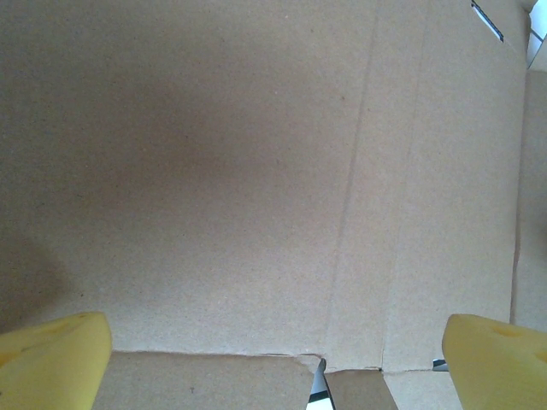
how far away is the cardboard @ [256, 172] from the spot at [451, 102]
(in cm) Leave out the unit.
18.1
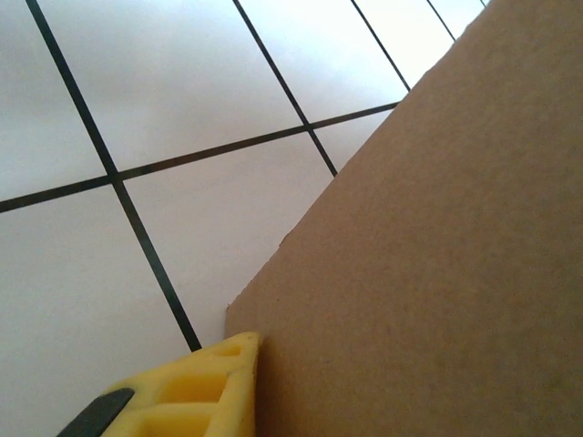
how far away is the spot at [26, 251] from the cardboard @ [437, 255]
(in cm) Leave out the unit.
12.4
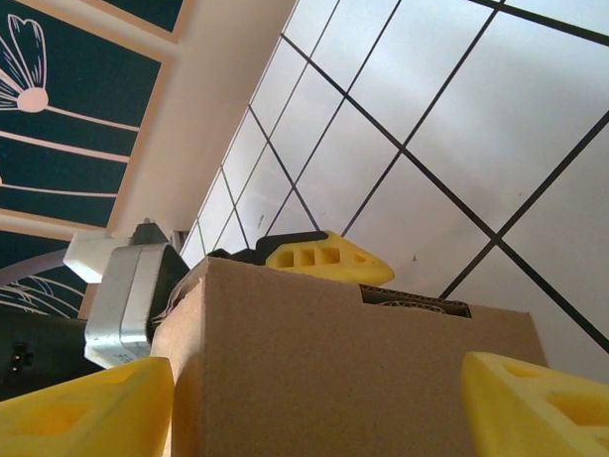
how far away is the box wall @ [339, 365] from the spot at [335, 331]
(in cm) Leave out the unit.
1.0
